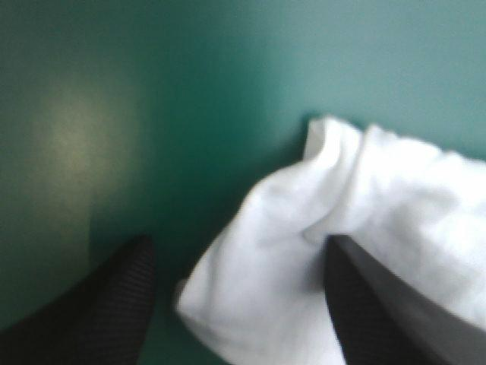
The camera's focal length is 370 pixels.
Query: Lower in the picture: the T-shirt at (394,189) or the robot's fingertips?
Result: the robot's fingertips
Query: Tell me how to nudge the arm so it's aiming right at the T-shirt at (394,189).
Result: right by 4.6cm, up by 2.3cm
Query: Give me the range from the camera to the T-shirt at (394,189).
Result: around 11.6cm
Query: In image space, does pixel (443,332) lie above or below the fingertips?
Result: below
